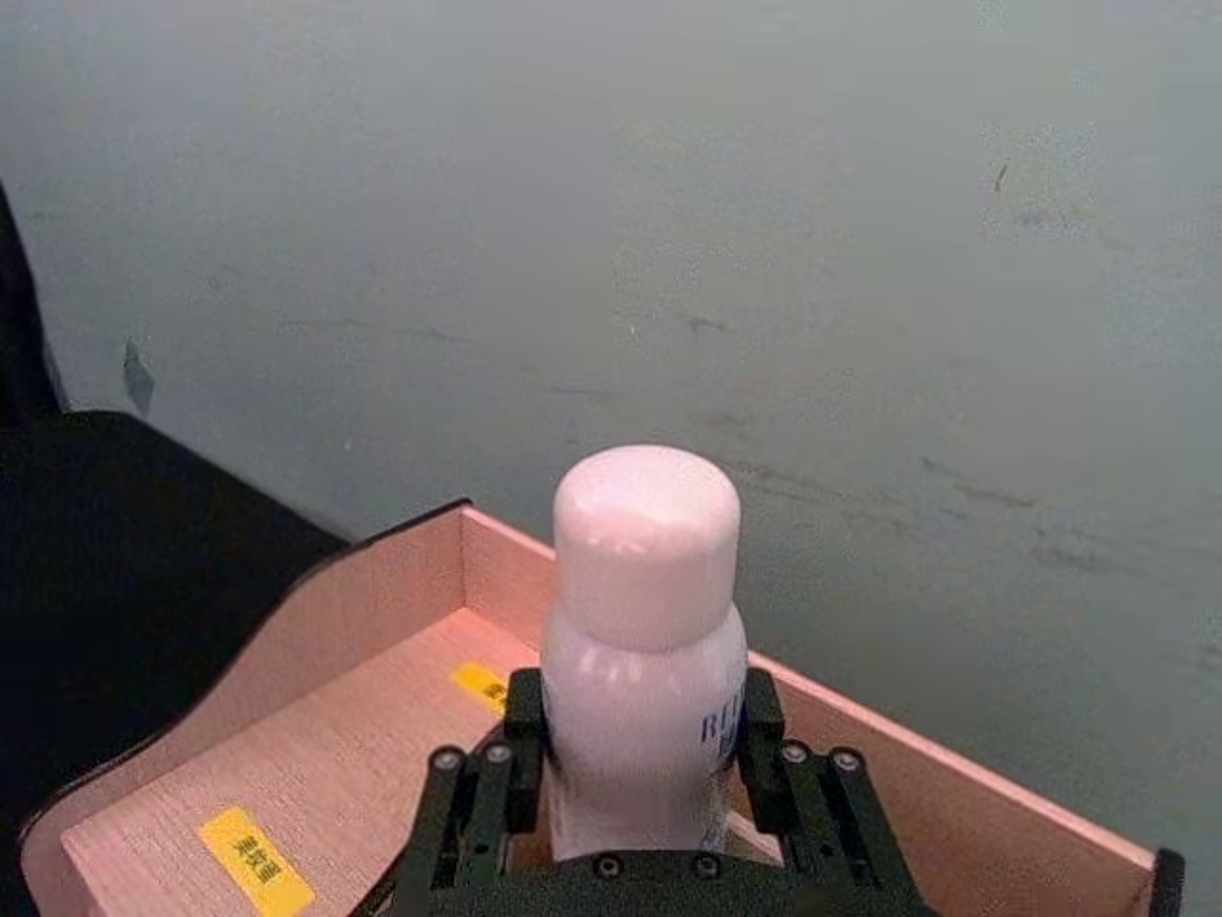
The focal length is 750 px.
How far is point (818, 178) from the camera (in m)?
0.27
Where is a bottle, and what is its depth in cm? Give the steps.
Pixel: (642, 663)
Opposite edges: (540, 654), (744, 646)
Apparent size = √((744 − 540)² + (654 − 646)²) = 204 px
Physical size ≈ 3.8 cm
Distance from the camera = focal length × physical size ÷ apparent size = 750 × 3.8 ÷ 204 = 14.0 cm
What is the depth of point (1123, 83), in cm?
21.3
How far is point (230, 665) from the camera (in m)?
0.27
